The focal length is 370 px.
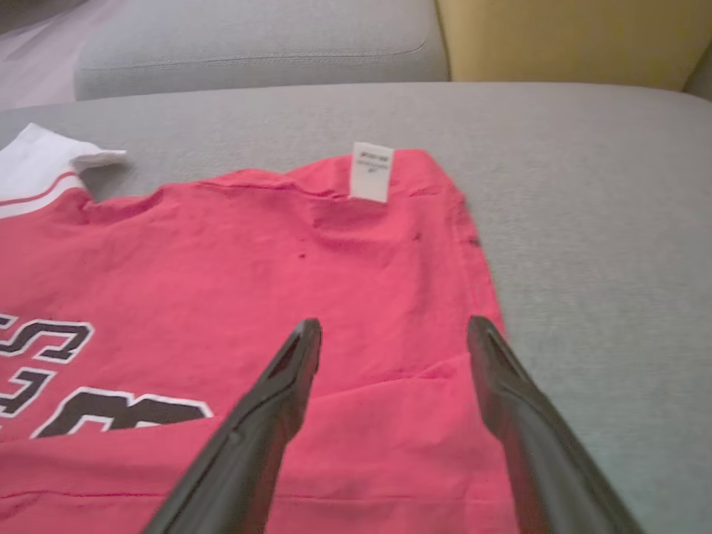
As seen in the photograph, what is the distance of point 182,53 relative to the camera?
556 mm

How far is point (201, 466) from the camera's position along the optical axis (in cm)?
6.5

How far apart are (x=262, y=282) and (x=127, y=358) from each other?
3.00 inches

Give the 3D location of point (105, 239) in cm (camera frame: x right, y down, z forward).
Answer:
(-14.9, -1.7, 23.0)

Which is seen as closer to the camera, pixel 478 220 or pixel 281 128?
pixel 478 220

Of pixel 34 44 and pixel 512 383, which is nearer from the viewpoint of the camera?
pixel 512 383

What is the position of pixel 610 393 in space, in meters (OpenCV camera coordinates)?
(0.130, 0.065, 0.177)

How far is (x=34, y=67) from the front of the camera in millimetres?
1476

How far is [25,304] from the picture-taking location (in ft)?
0.699

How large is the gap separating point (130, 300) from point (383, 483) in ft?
0.547

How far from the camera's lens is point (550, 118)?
318 mm

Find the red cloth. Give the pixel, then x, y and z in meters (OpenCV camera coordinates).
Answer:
(245, 259), at (-0.064, -0.004, 0.222)

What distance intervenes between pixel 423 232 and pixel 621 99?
0.286m

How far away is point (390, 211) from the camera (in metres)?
0.230

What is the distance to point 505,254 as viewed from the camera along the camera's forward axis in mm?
227

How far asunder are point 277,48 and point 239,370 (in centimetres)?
51.4

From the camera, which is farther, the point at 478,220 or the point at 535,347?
the point at 478,220

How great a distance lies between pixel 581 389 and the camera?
0.179 m
